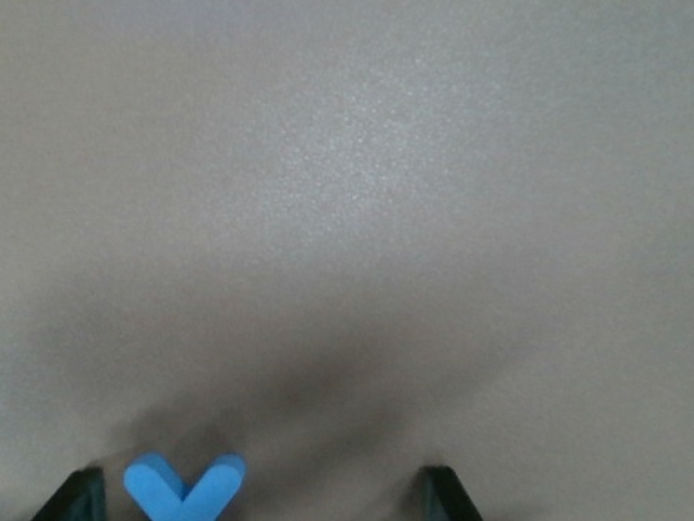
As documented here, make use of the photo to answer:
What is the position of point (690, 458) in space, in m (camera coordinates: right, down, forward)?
(0.087, 0.050, 0.151)

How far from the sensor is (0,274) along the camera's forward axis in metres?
0.14

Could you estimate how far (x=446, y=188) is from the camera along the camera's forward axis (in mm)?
147

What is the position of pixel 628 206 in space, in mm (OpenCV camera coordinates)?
(70, -14, 150)

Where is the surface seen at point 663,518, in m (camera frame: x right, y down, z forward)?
(0.081, 0.066, 0.150)

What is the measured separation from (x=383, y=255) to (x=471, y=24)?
0.06 m

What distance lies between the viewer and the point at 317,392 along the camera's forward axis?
0.14 meters

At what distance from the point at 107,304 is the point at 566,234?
11.7 centimetres

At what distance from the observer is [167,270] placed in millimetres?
142

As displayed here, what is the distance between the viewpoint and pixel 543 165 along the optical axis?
14.8cm

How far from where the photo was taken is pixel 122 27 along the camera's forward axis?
0.14 m

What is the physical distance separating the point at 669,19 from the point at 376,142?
7.9cm

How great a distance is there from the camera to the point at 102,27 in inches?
5.53

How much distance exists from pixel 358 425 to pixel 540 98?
94 mm

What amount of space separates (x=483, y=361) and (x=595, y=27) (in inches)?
3.48

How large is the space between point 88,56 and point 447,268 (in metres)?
0.10

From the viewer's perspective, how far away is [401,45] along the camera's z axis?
5.74 inches

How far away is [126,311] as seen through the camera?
0.463 ft
